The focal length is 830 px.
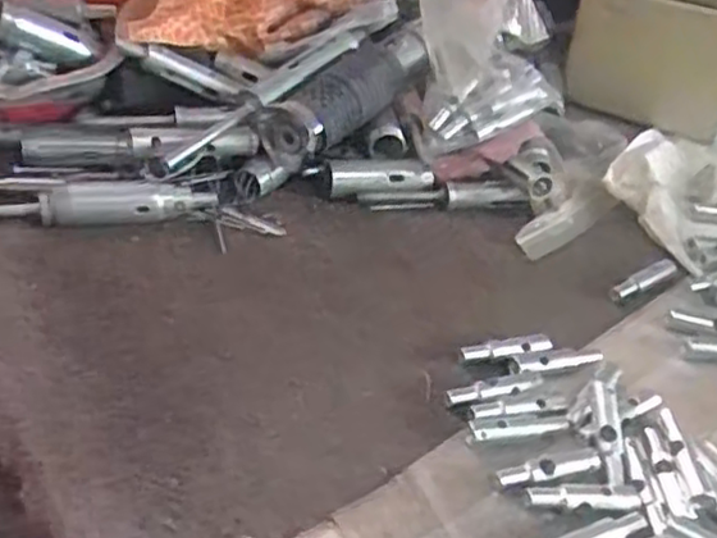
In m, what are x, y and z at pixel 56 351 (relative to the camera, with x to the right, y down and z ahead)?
(-0.149, 0.041, 0.402)

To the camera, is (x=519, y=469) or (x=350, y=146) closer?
(x=519, y=469)

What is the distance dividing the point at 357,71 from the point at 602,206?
0.191 meters

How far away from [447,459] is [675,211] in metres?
0.267

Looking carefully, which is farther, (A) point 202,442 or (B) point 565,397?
(B) point 565,397

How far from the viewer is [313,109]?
512 millimetres

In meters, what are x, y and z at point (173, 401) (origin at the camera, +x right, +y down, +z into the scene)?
(-0.088, 0.063, 0.390)

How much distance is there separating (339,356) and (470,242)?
14.0cm

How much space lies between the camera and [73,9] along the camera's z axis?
1.711ft

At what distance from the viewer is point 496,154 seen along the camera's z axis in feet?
1.824

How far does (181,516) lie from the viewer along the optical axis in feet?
1.124

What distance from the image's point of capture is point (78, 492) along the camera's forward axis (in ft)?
1.130

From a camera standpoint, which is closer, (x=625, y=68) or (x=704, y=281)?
(x=704, y=281)

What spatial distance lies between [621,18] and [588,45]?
0.103 ft

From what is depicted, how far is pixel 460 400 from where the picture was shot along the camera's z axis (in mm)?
417

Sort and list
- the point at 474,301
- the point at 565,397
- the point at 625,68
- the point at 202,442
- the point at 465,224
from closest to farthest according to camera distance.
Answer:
the point at 202,442 < the point at 565,397 < the point at 474,301 < the point at 465,224 < the point at 625,68

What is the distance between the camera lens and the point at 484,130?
21.93 inches

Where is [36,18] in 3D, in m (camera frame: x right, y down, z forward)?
(-0.205, -0.159, 0.514)

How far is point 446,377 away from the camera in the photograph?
0.433m

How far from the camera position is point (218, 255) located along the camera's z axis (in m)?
0.483

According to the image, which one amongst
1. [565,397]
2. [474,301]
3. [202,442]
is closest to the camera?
[202,442]

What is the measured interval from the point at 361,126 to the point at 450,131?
5.9 centimetres

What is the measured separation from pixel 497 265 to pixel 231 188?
6.82 inches
